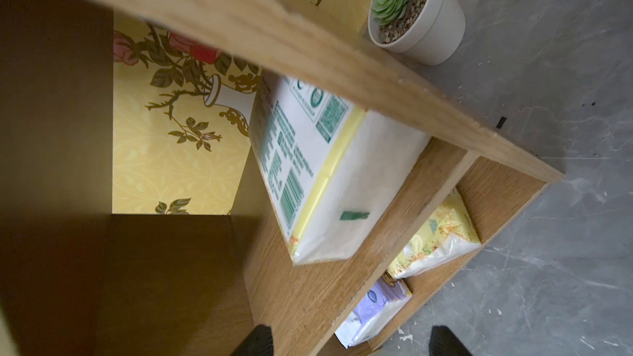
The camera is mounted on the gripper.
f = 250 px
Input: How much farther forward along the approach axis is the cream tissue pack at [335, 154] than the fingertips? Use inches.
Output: 1.7 in.
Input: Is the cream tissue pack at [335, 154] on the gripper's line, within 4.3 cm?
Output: No.
